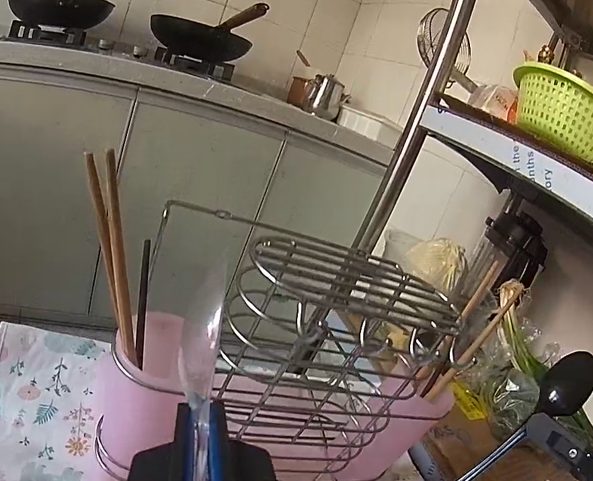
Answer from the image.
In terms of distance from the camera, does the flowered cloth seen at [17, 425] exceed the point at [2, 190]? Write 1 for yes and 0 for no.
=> 0
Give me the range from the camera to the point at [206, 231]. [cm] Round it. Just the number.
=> 111
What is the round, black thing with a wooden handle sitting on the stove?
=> A wok
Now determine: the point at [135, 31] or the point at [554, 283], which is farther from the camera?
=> point at [135, 31]
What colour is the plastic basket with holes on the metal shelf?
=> The basket is bright lime green.
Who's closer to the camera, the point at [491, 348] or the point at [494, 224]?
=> point at [491, 348]
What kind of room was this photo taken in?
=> A kitchen
